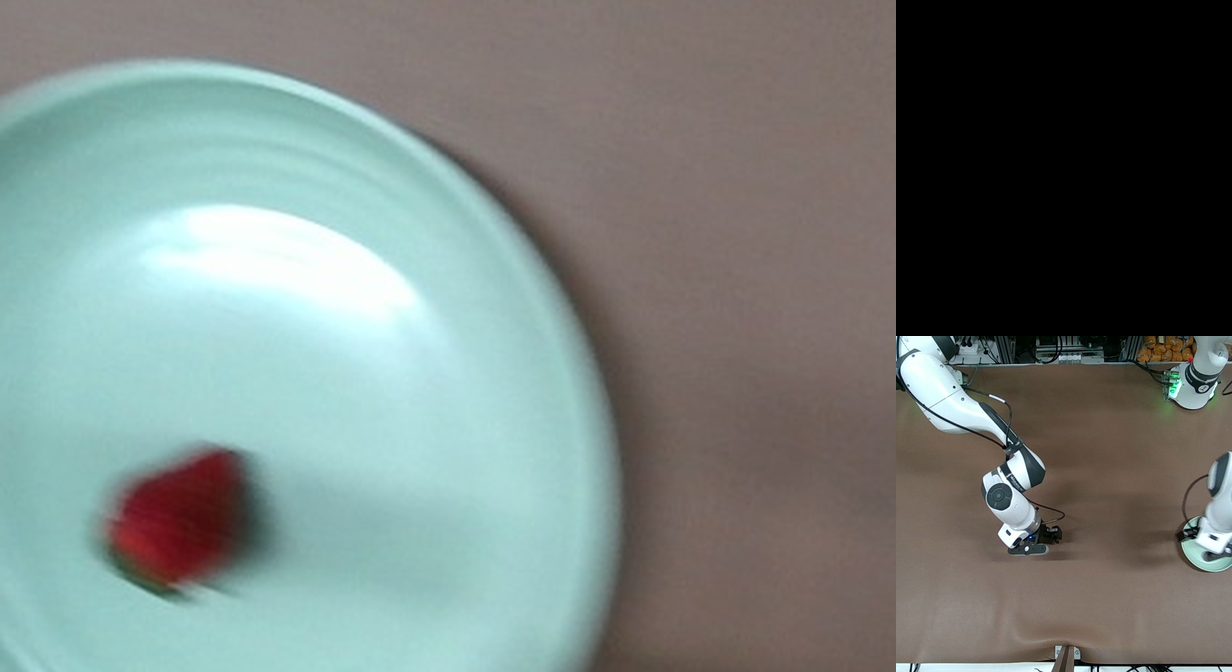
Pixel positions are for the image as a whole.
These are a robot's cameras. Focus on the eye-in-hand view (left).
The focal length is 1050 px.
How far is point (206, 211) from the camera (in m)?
0.258
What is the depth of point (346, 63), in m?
0.255
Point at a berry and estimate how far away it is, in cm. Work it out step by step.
Position in the image: (179, 520)
Edges: (111, 558), (253, 495)
Size in the image = √((253 - 111)² + (558 - 495)²) = 155 px
Physical size ≈ 3.8 cm
Distance = focal length · physical size / size in the image = 1050 · 3.8 / 155 = 25.7 cm
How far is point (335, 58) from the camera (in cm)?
25.5
